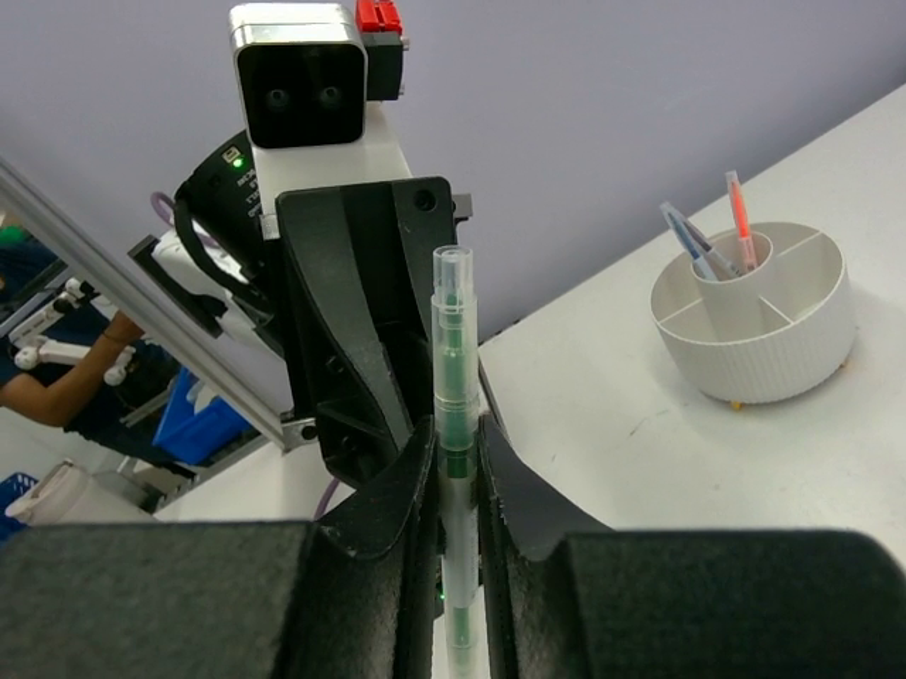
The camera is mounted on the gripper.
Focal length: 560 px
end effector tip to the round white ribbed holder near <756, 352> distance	34.1 cm
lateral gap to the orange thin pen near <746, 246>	right: 23.0 cm
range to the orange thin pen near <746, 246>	44.8 cm
